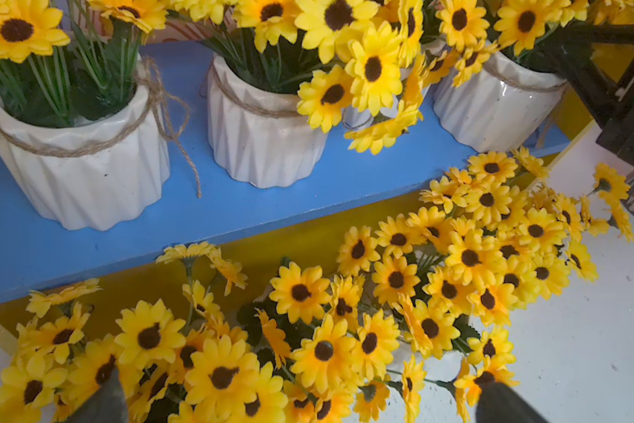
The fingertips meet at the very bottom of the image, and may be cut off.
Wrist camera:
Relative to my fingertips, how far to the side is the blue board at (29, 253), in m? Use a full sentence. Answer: I need to move sideways to line up with the blue board at (29, 253), and the move is 0.161 meters to the left.
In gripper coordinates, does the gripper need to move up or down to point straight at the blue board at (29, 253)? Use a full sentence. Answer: For pointing at the blue board at (29, 253), the required vertical shift in the end effector's frame is down.
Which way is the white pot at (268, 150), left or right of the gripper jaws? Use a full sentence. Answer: Aligning the TCP with the white pot at (268, 150) requires a shift to the left.
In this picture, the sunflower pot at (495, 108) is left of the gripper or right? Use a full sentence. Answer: To center on the sunflower pot at (495, 108), the arm must translate right.
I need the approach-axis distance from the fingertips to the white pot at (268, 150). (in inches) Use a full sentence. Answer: Moving straight along its axis, the tool tip reaches the level of the white pot at (268, 150) after 7.0 inches.
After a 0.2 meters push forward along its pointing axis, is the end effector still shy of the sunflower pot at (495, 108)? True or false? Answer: True.
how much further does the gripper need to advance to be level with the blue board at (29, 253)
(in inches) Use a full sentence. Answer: Along the gripper's pointing direction, the blue board at (29, 253) lies ahead of the fingertips by 5.1 inches.
